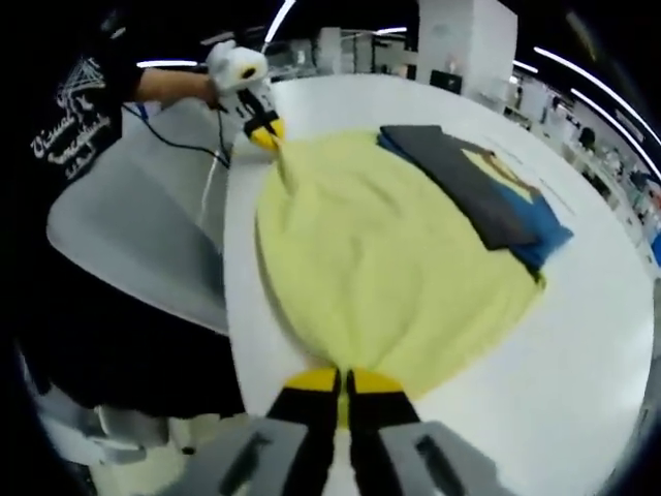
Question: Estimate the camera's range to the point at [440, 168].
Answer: Looks like 25.5 cm.

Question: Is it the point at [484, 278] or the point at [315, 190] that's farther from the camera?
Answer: That's the point at [315, 190].

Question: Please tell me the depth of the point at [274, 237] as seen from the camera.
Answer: 18.6 cm, roughly.

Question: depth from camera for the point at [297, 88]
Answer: Somewhere near 76.4 cm.

